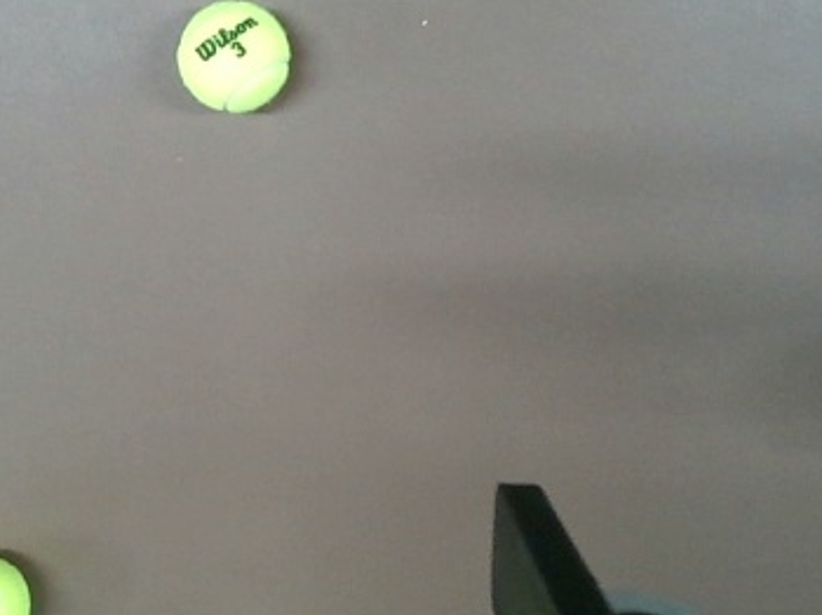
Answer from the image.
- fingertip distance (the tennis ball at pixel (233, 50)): 39.8 cm
